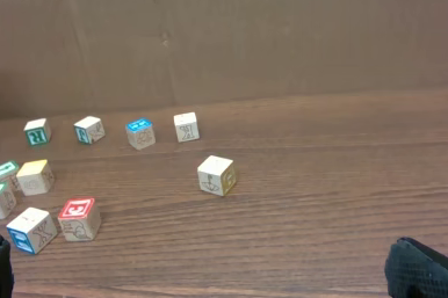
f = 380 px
Prompt: I want to know the distance between the gripper fingertips and the letter cube at [31, 229].
Response: about 323 millimetres

